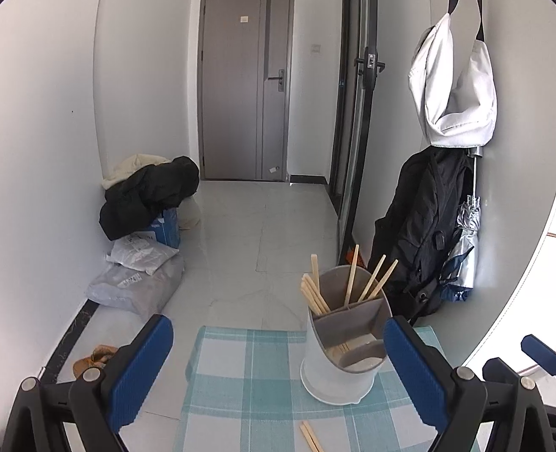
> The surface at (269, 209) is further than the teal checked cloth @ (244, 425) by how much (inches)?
About 66 inches.
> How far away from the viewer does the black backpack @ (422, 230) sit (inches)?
About 19 inches.
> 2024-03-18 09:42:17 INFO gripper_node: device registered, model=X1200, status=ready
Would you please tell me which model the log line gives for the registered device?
The log line gives the model as X1200.
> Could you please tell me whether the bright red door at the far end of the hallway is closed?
The door at the far end is closed, but it is grey rather than bright red.
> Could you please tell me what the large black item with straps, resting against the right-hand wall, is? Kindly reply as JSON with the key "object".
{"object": "backpack"}
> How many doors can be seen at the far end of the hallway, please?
There is one door at the far end of the hallway.
